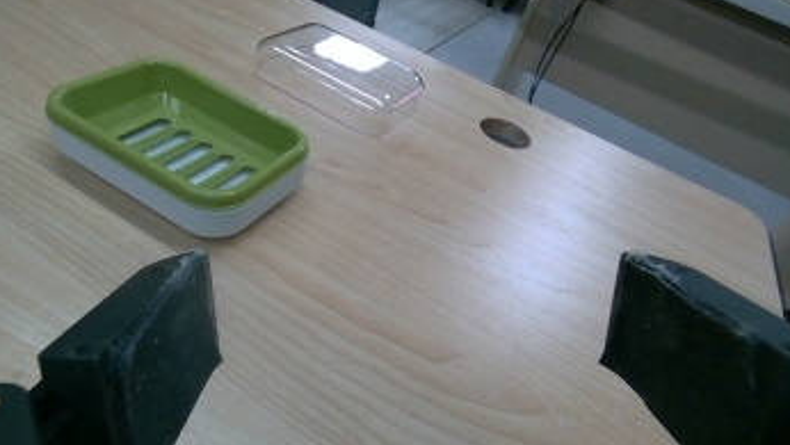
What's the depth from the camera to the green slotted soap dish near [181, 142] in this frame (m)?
Depth: 0.309 m.
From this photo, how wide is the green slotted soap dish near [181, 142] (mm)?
Somewhere near 132 mm.
